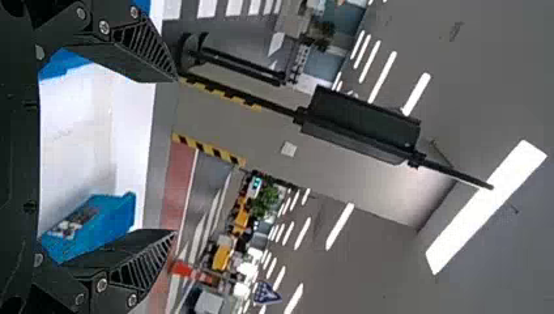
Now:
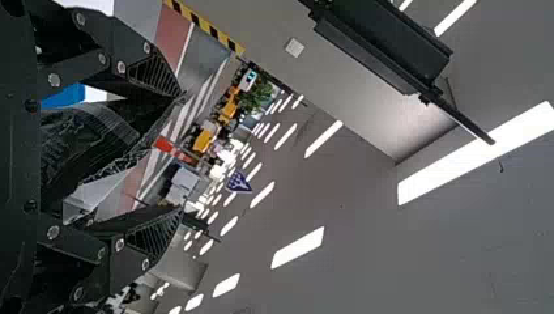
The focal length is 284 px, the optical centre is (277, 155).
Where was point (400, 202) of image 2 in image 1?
[434, 270]
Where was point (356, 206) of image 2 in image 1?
[392, 287]
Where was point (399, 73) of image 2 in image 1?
[383, 149]
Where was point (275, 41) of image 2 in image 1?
[271, 148]
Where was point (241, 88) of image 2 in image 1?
[248, 196]
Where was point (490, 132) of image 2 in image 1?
[489, 179]
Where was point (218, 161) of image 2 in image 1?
[240, 276]
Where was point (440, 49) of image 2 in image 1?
[410, 121]
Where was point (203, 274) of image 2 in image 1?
out of view
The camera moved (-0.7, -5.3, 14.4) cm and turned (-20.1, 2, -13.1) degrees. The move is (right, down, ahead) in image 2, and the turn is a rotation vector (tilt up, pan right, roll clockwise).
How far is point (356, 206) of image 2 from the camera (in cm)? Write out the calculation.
In image 1: (392, 287)
Lens distortion: small
With the camera's turn undone = (392, 287) rotated by (20.1, -2, 13.1) degrees = (351, 197)
Parallax in y = 197 - 206 = -9 px, too small to triangulate
Depth ≈ 313.8 cm
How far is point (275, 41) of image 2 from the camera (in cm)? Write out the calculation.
In image 1: (271, 148)
Lens distortion: small
With the camera's turn undone = (271, 148) rotated by (20.1, -2, 13.1) degrees = (274, 41)
Parallax in x = 274 - 275 = -1 px, too small to triangulate
Depth ≈ 238.9 cm
